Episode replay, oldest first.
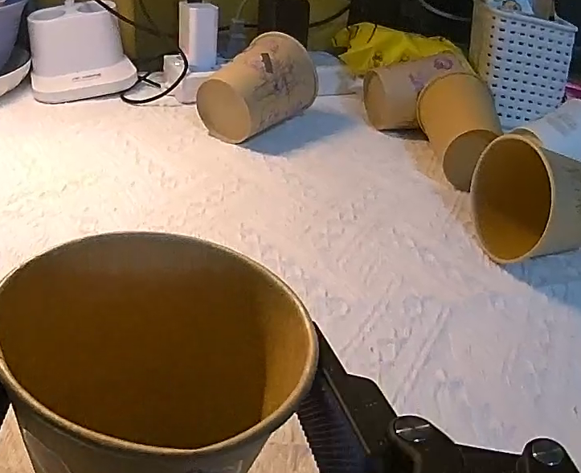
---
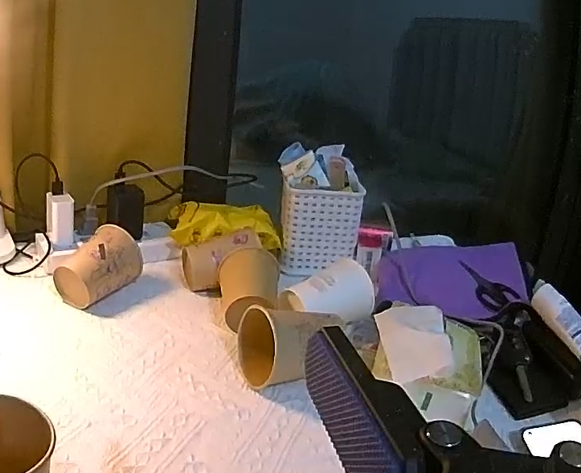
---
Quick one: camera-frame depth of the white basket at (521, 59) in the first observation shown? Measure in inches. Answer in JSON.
{"result_in": 17}
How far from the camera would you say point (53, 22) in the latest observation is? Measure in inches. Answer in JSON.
{"result_in": 20}
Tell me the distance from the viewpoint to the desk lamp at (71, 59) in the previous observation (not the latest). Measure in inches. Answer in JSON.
{"result_in": 17}
